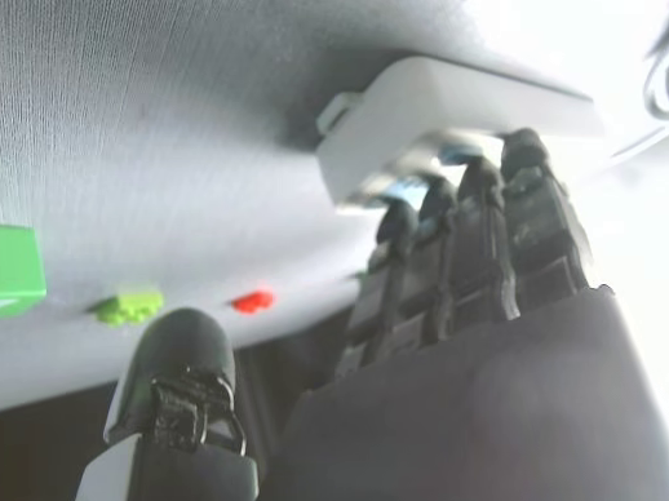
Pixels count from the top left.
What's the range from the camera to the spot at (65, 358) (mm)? 387 mm
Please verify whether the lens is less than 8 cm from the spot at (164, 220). nope
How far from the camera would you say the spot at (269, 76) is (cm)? 13.4 cm
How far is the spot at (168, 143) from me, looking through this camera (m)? 0.150 m
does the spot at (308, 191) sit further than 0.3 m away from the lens nope
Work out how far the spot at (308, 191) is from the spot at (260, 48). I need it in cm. 10.3 cm
